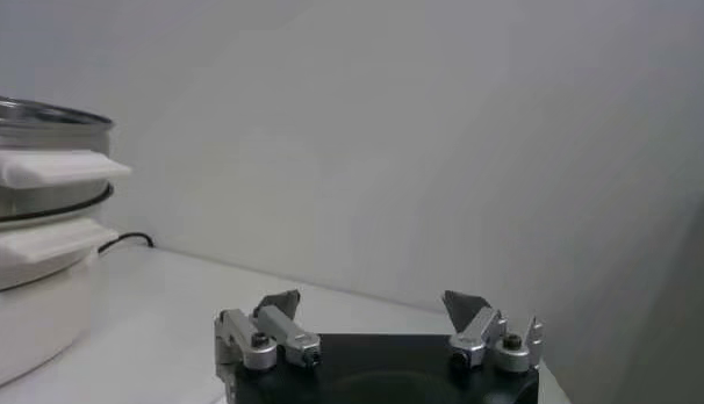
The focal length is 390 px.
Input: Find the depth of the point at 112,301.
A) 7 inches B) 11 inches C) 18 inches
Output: C) 18 inches
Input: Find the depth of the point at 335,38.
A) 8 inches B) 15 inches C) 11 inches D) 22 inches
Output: D) 22 inches
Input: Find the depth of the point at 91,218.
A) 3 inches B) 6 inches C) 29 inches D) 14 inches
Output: D) 14 inches
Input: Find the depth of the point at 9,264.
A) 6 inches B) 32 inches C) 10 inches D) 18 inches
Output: C) 10 inches
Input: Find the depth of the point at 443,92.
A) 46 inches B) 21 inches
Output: B) 21 inches
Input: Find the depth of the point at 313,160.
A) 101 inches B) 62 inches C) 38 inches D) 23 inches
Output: D) 23 inches
